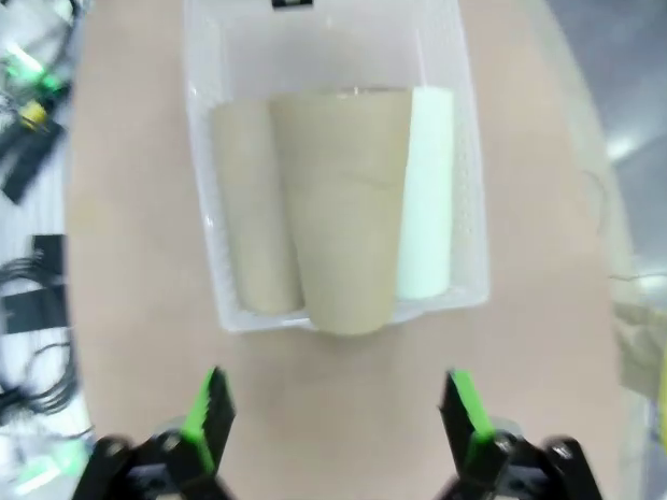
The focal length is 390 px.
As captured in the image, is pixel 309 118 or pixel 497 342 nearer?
pixel 309 118

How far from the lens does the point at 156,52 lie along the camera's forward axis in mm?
384

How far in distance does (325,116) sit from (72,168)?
32.9 centimetres

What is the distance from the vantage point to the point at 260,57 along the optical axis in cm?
38.9

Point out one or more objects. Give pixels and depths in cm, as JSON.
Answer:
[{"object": "mint cup", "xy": [428, 199], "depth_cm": 27.7}, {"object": "basket", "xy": [315, 38], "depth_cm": 39.6}]

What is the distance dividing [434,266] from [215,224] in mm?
171

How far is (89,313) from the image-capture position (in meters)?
0.339

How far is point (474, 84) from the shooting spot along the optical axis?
401 mm

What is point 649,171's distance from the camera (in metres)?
1.404

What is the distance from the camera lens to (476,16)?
0.418 meters

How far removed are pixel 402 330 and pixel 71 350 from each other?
45.9 centimetres

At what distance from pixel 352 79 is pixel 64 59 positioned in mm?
528

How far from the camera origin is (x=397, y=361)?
0.352m

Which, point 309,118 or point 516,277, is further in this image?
point 516,277

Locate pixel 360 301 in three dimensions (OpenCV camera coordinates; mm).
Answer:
(18, 33, 252)

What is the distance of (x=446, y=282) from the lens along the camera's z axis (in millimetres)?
306

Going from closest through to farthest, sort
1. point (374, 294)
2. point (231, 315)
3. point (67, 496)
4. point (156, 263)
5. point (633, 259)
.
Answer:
1. point (374, 294)
2. point (231, 315)
3. point (156, 263)
4. point (67, 496)
5. point (633, 259)

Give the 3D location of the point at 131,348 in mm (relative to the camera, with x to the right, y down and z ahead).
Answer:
(-197, 94, 337)
